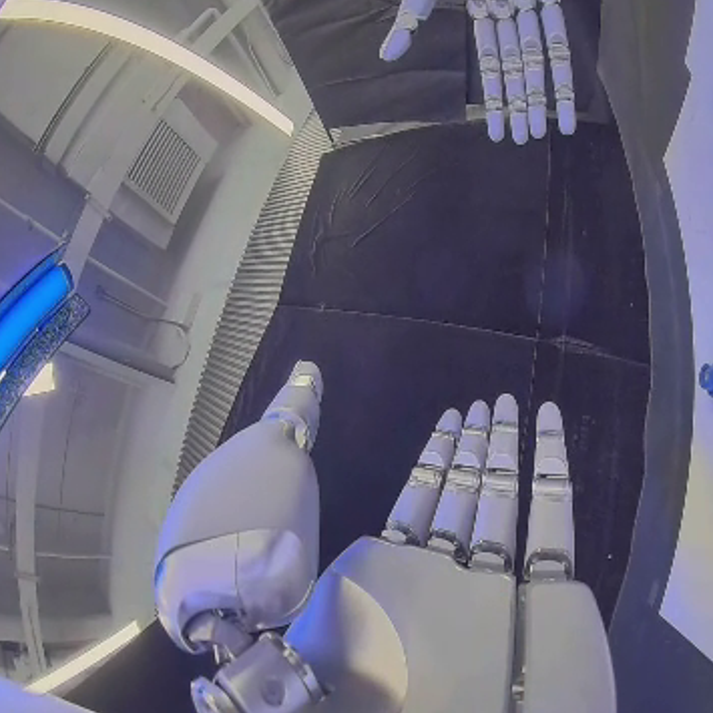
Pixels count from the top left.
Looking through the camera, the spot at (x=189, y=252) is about 1.81 meters away.
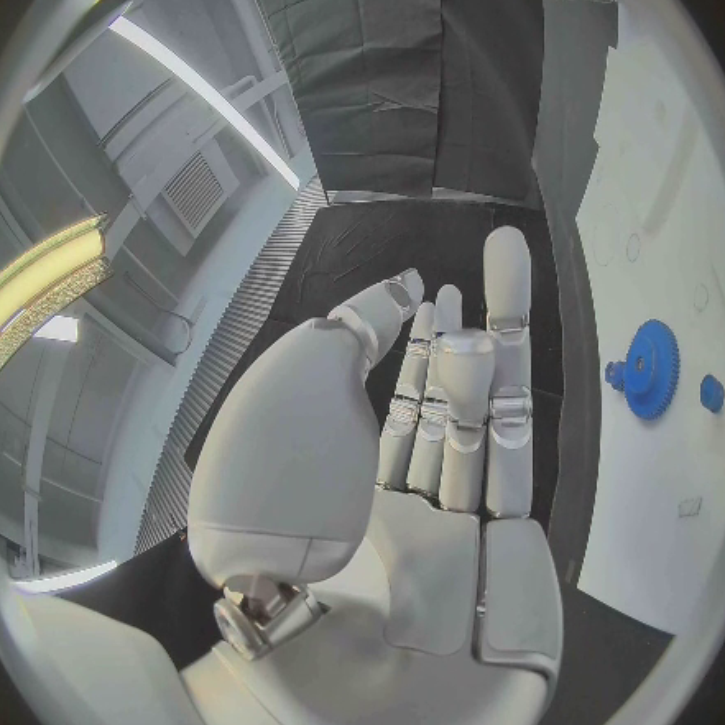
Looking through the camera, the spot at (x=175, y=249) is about 1.47 meters away.
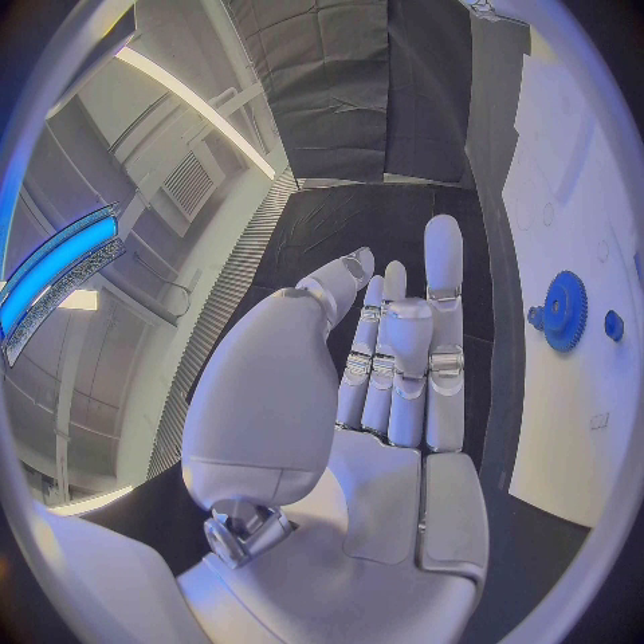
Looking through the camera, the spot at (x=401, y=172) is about 1.02 meters away.
